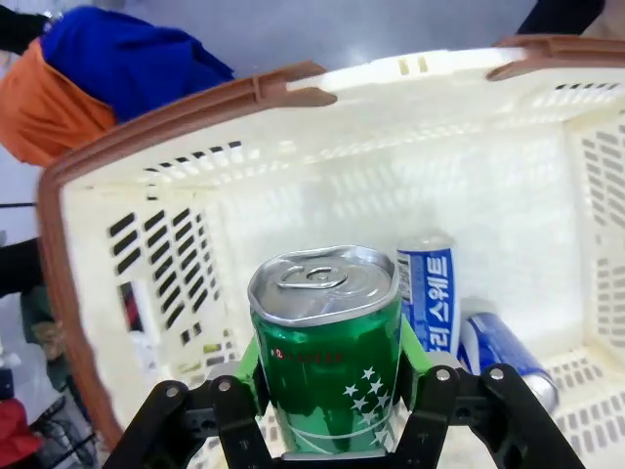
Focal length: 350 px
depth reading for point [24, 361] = 109.7 cm
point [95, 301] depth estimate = 16.8 cm
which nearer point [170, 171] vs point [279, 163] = Point [170, 171]
